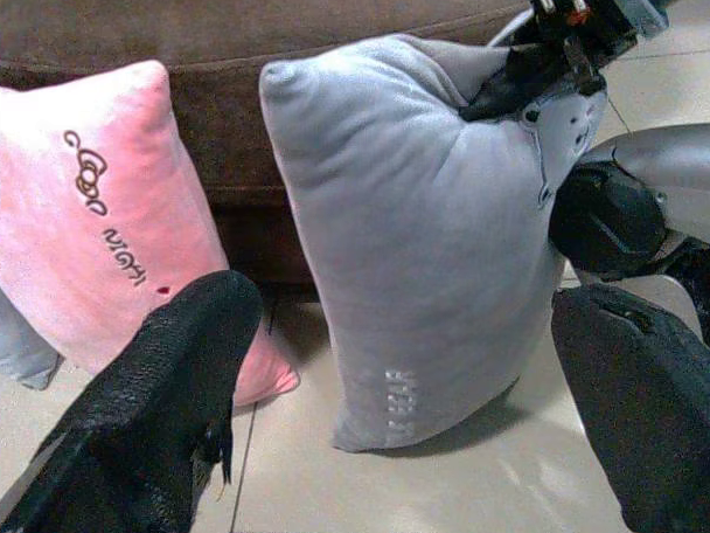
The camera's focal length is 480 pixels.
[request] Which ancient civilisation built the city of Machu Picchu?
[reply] The Inca
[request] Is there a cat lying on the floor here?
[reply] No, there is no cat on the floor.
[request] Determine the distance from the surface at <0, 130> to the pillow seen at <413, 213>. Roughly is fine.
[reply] 32 cm
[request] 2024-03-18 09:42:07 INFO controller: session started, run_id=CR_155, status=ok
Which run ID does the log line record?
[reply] The log line records the run ID CR_155.
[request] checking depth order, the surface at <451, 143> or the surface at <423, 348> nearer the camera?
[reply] the surface at <451, 143>
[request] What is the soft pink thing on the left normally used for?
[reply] It is a pillow, normally used for resting your head or for comfort.
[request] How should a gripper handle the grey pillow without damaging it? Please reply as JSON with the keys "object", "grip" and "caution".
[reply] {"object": "grey pillow", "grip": "pinch a corner or edge firmly and lift slowly", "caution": "avoid snagging the fabric or pulling at the stitched details"}
